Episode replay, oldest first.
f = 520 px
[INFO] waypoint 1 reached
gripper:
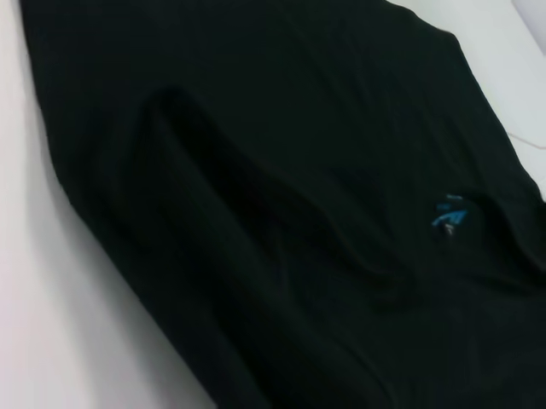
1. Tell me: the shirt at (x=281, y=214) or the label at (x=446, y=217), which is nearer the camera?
shirt
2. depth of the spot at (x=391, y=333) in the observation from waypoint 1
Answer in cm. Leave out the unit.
28.8
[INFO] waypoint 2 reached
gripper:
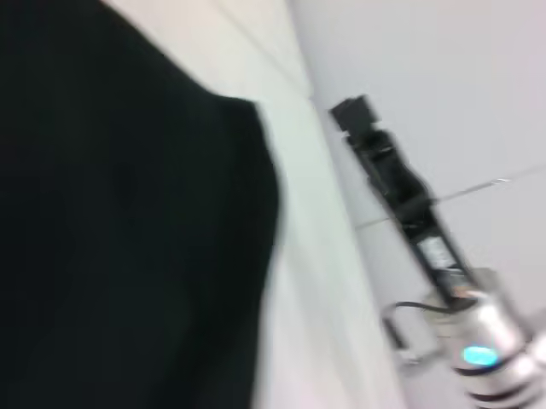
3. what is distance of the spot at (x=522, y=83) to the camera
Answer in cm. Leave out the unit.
64.4
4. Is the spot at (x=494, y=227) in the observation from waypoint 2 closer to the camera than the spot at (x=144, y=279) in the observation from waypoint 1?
nope
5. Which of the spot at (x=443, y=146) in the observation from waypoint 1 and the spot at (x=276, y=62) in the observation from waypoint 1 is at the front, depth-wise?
spot at (x=276, y=62) in the observation from waypoint 1
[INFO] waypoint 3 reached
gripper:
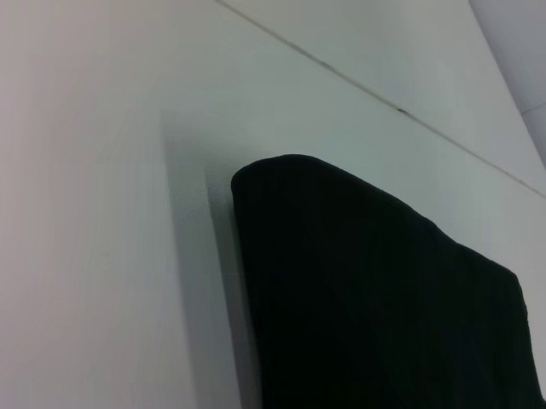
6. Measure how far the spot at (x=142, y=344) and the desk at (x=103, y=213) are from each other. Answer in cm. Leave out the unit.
4.8
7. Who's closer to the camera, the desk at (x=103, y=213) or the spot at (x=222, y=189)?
desk at (x=103, y=213)
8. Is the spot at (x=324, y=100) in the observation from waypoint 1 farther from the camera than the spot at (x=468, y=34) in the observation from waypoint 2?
nope
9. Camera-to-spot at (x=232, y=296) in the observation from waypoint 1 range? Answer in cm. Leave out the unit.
21.9
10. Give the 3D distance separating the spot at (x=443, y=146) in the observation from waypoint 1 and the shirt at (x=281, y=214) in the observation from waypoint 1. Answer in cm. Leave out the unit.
23.3
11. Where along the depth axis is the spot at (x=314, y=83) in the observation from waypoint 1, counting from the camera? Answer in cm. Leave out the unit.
37.3
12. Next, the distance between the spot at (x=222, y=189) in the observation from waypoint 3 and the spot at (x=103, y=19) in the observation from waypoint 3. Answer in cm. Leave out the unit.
9.1
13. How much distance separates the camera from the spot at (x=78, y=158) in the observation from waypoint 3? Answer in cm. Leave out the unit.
18.8
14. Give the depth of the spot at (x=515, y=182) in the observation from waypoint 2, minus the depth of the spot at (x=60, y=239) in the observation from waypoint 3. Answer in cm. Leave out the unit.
47.6
